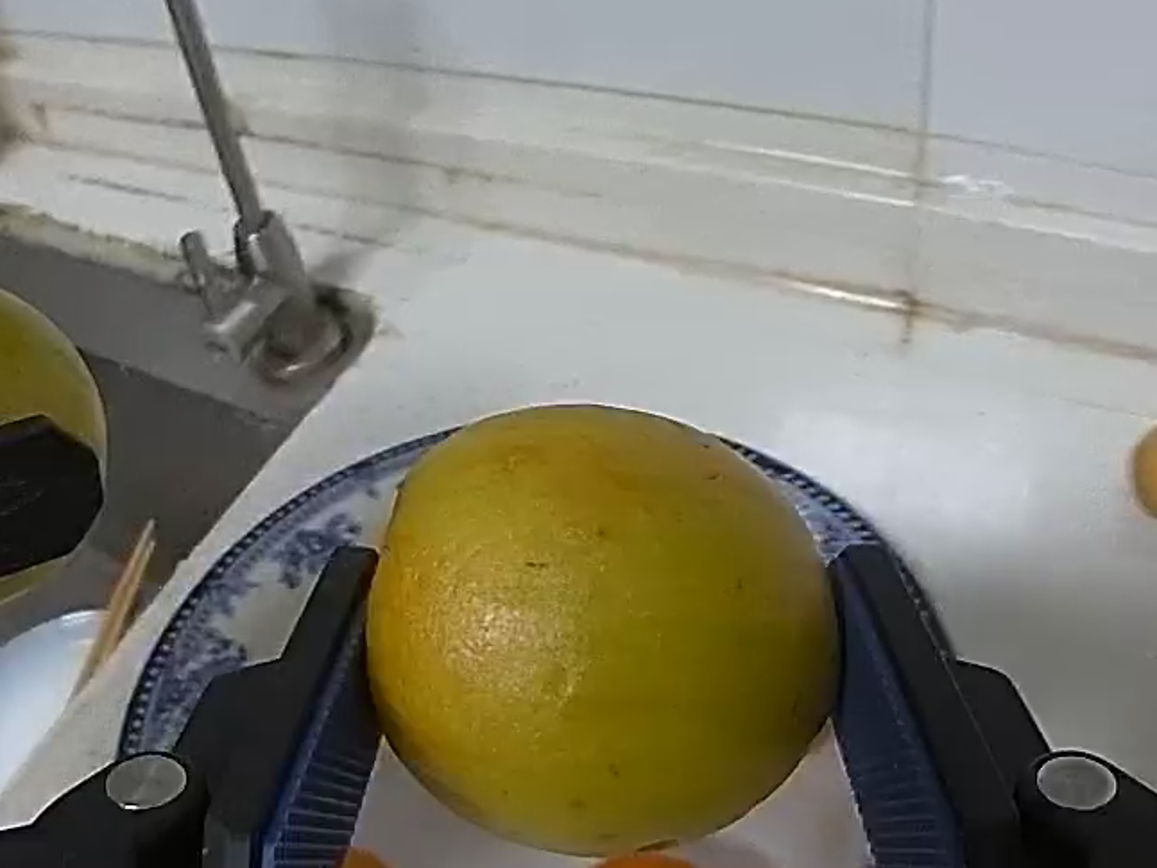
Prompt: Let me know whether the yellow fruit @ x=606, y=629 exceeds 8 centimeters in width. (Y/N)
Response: N.

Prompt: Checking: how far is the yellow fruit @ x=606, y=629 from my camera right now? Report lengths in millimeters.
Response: 94 millimeters.

